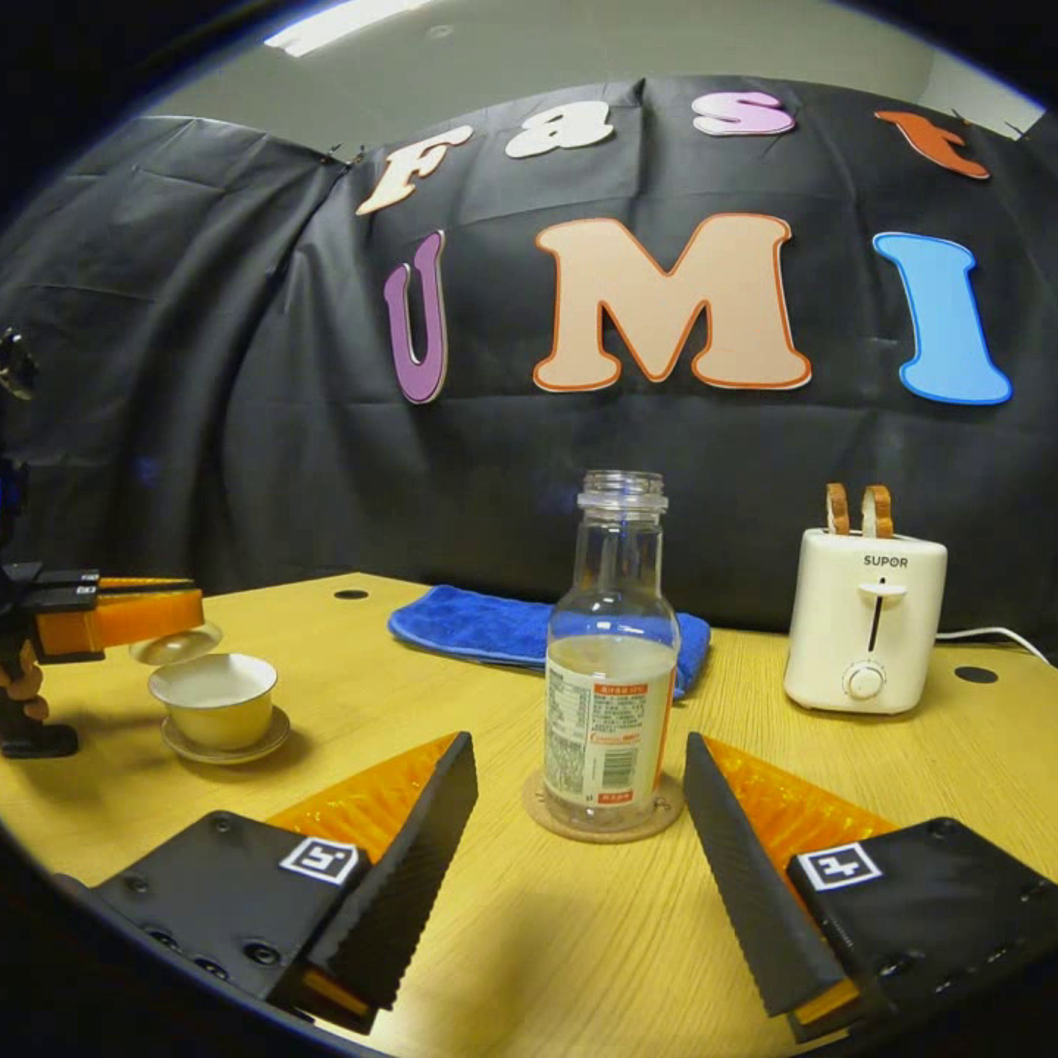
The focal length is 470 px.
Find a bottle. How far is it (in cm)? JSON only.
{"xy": [610, 663], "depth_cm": 17.6}
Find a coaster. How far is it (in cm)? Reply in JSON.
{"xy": [607, 832], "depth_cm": 18.7}
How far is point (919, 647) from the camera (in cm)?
29.5
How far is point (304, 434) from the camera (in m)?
0.86
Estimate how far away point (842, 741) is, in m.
0.29
